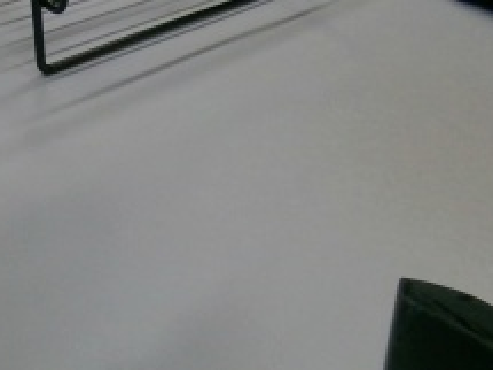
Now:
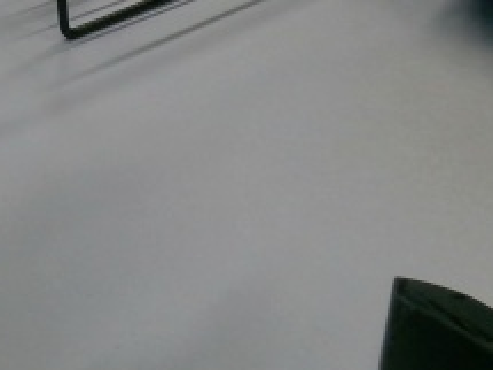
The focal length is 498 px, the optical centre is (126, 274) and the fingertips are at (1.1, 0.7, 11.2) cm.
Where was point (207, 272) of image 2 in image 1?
[183, 288]
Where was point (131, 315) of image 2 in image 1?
[112, 331]
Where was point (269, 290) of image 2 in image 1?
[244, 305]
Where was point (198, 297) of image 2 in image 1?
[176, 312]
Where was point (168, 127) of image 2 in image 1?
[142, 158]
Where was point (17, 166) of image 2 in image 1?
out of view
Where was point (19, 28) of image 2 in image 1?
out of view
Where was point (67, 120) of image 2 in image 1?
[44, 152]
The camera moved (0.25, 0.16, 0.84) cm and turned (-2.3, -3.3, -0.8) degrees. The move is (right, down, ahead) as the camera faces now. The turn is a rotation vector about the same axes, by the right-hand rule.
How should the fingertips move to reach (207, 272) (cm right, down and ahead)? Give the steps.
Same point in image 1: (183, 288)
Lens distortion: small
With the camera's turn undone = (183, 288) rotated by (2.3, 3.3, 0.8) degrees = (212, 269)
Parallax in x = 212 - 207 = 5 px, too small to triangulate
Depth ≈ 15.5 cm
Right of the camera = (x - centre x) * depth / focal length = (207 - 126) * 15.5 / 498 = 2.5 cm
Down from the camera = (y - centre y) * depth / focal length = (272 - 274) * 15.5 / 498 = -0.1 cm
Offset = (right, down, depth) - fingertips = (2.5, -0.1, 15.5) - (1.1, 0.7, 11.2) = (1.4, -0.8, 4.3) cm
If I closed now, would that point be between the fingertips? no
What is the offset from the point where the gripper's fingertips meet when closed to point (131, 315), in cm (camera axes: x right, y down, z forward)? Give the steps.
Same point in image 1: (112, 331)
Lens distortion: small
With the camera's turn undone = (112, 331) rotated by (2.3, 3.3, 0.8) degrees = (140, 311)
Parallax in x = 140 - 131 = 9 px, too small to triangulate
Depth ≈ 14.5 cm
Right of the camera = (x - centre x) * depth / focal length = (131 - 126) * 14.5 / 498 = 0.1 cm
Down from the camera = (y - centre y) * depth / focal length = (315 - 274) * 14.5 / 498 = 1.2 cm
Offset = (right, down, depth) - fingertips = (0.1, 1.2, 14.5) - (1.1, 0.7, 11.2) = (-1.0, 0.5, 3.3) cm
If I closed now, would that point be between the fingertips? no
